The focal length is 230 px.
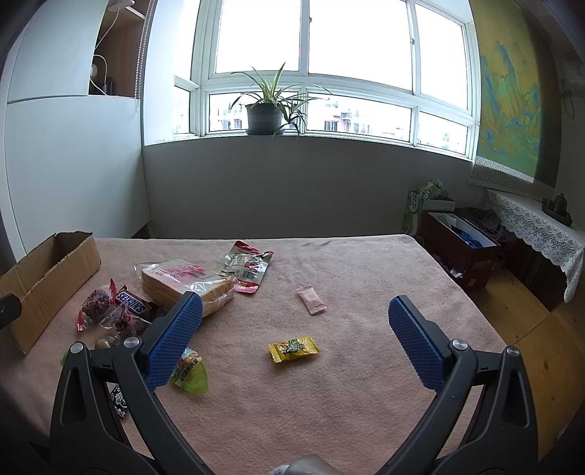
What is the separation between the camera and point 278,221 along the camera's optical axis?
2.918 ft

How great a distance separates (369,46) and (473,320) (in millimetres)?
1852

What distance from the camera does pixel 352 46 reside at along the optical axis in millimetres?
1214

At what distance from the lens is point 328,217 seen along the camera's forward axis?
0.898 metres

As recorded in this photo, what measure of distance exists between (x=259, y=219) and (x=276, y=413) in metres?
0.774

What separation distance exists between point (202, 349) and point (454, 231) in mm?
868

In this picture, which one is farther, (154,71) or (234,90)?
(234,90)

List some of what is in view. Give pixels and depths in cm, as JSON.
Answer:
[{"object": "potted plant", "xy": [265, 110], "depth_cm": 71.9}, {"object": "dark red box", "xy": [460, 251], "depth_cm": 57.0}, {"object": "green wedge", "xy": [191, 372], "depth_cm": 15.5}, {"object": "pink sachet", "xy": [310, 300], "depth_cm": 27.7}, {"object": "yellow candy", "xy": [293, 349], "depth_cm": 19.8}]

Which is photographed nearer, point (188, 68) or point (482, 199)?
point (482, 199)

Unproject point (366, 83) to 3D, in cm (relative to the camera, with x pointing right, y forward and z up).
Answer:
(53.4, 132.9, 107.7)

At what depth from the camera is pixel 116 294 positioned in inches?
8.45

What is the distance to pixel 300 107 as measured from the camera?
62.0 cm

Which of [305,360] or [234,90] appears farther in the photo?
[234,90]

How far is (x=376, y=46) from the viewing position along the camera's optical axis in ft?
3.966

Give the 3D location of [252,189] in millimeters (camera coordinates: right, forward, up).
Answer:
(-153, 829, 156)

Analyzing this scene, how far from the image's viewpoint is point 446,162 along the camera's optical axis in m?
0.827

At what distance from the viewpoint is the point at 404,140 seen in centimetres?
154.2

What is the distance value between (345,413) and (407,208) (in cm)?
91.6
